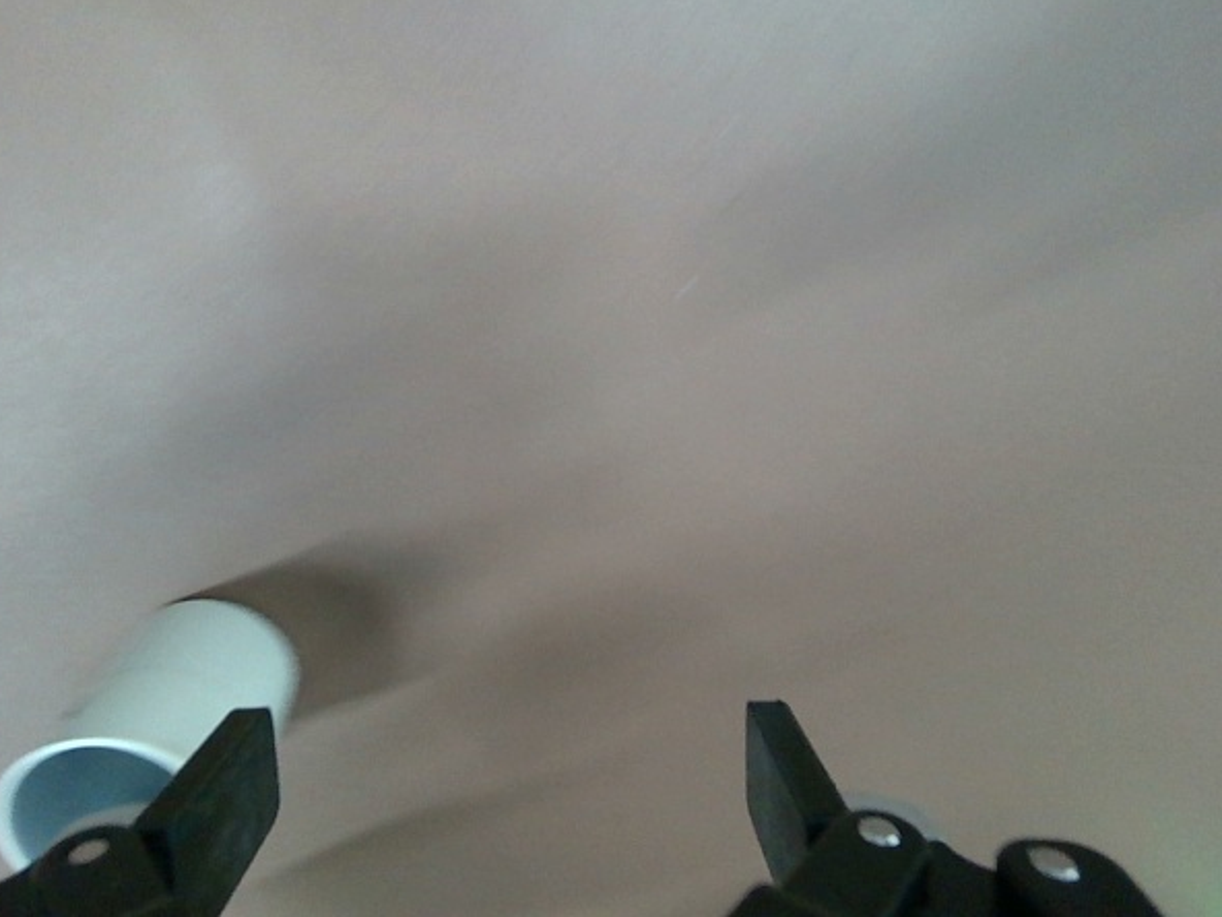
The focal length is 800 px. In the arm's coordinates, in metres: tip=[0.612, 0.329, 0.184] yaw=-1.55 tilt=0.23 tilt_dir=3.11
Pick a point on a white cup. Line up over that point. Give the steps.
White cup: at (151, 721)
Going straight down, the gripper lands at: (544, 408)
Gap right in the image: about -0.145 m
Gap up in the image: about -0.091 m
Image right, in the arm's axes = (cos(yaw), sin(yaw)) = (cos(-1.55), sin(-1.55)) = (0.021, -1.000)
Image up, in the arm's axes = (-sin(yaw), cos(yaw)) = (1.000, 0.021)
Move = gap right * image right + gap up * image up = -0.145 * (0.021, -1.000) + (-0.091) * (1.000, 0.021) = (-0.094, 0.143) m
New position = tip + move = (0.612, 0.329) + (-0.094, 0.143) = (0.518, 0.472) m
Length of the move = sqrt((-0.094)^2 + 0.143^2) = 0.171 m
Lined up to begin with (within 0.02 m)? 0.171 >= 0.02, so no
